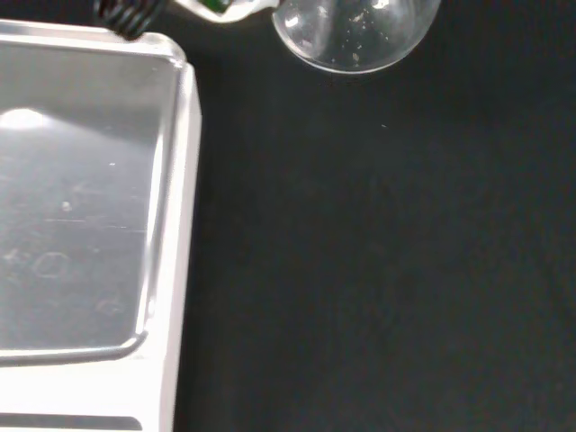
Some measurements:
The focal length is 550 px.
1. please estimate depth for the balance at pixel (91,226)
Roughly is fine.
Its depth is about 241 mm.
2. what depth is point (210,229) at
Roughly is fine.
Roughly 320 mm.
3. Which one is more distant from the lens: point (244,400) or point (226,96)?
I'd go with point (226,96).
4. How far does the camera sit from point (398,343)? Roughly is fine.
I'd estimate 307 mm.
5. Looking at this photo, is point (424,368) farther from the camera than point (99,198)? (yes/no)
yes
